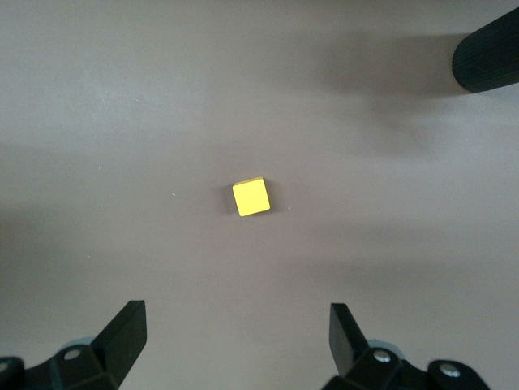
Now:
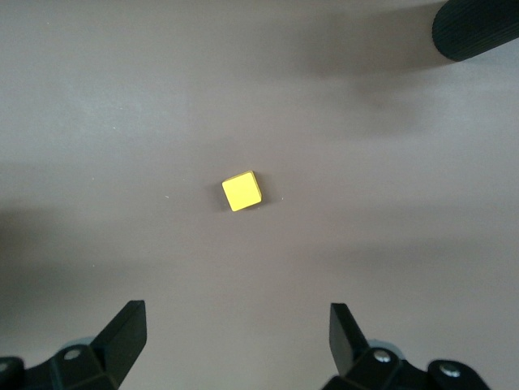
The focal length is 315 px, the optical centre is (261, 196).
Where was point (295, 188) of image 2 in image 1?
[303, 199]
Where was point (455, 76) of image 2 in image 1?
[469, 107]
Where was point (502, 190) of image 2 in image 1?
[502, 222]
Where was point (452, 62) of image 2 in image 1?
[468, 92]
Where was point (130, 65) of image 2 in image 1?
[152, 58]
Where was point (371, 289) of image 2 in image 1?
[367, 307]
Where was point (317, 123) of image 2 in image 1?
[332, 137]
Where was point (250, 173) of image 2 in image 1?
[261, 179]
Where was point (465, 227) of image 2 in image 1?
[463, 255]
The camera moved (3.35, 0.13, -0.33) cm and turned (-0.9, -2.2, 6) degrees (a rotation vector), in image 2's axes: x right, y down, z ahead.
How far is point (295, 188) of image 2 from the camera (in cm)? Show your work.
In image 1: (303, 199)
Lens distortion: small
Corrected for the turn = (303, 199) rotated by (0.9, 2.2, -6) degrees = (315, 189)
Parallax in x = 315 − 295 = 20 px
Pixels from centre = 315 − 261 = 54 px
Depth = (focal length × move right − pixels from centre × move ahead) ÷ parallax = (315 × 3.35 − 54 × (-0.33)) ÷ 20 = (1055.25 − (-17.82)) ÷ 20 = 1073.07 ÷ 20 = 53.7 cm
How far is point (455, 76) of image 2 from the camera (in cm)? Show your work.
In image 1: (469, 107)
Lens distortion: small
Corrected for the turn = (469, 107) rotated by (0.9, 2.2, -6) degrees = (477, 77)
Parallax in x = 477 − 455 = 22 px
Pixels from centre = 477 − 261 = 216 px
Depth = (focal length × move right − pixels from centre × move ahead) ÷ parallax = (315 × 3.35 − 216 × (-0.33)) ÷ 22 = (1055.25 − (-71.28)) ÷ 22 = 1126.53 ÷ 22 = 51.2 cm
